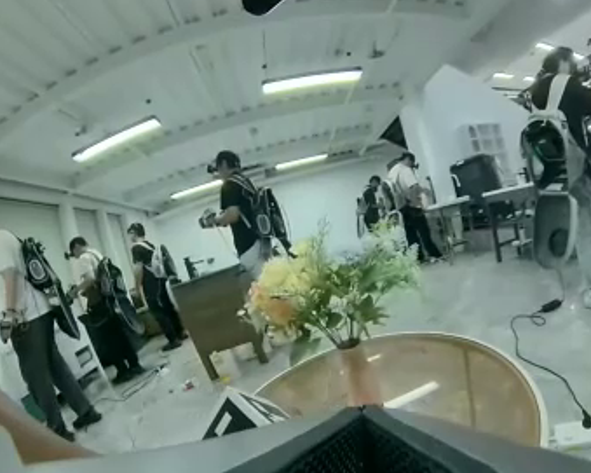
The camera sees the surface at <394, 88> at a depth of 394.6 centimeters.
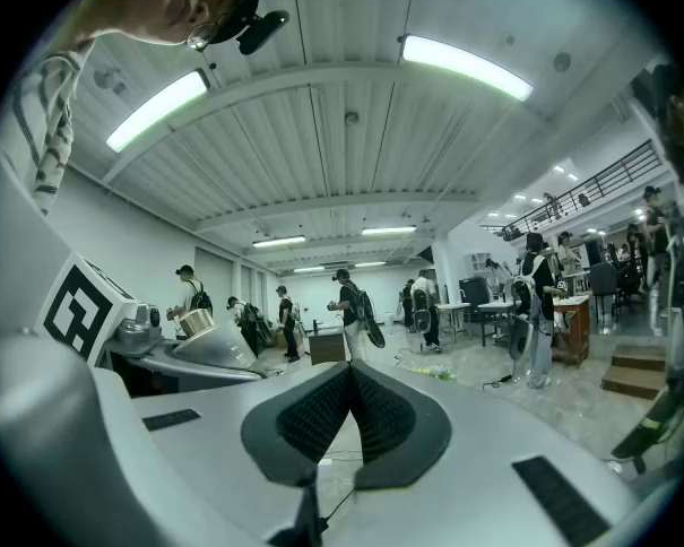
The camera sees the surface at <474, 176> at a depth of 218.7 centimeters.
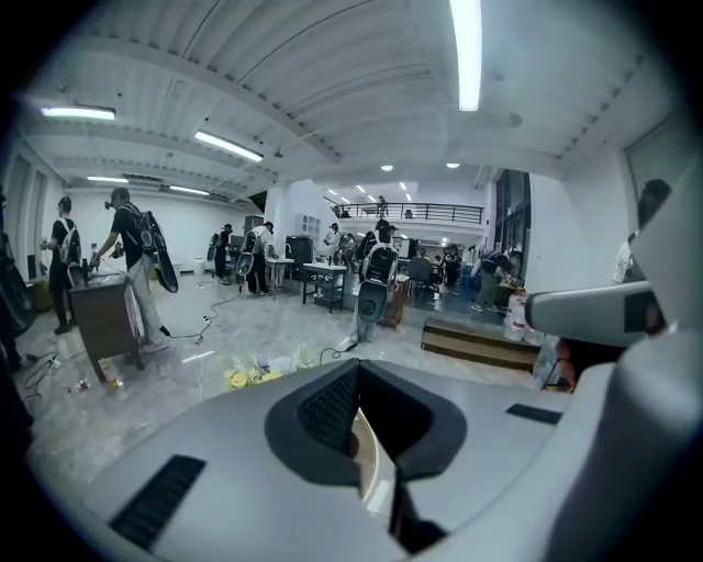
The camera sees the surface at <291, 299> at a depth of 322.3 centimeters.
